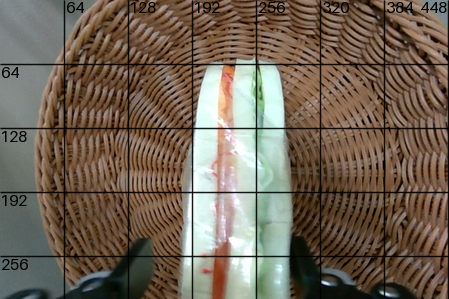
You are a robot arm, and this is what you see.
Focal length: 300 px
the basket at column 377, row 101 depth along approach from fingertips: 0.05 m.
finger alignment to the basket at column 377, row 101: 0.11 m to the right, 0.07 m up.
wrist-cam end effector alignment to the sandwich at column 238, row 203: 0.01 m to the right, 0.03 m up.
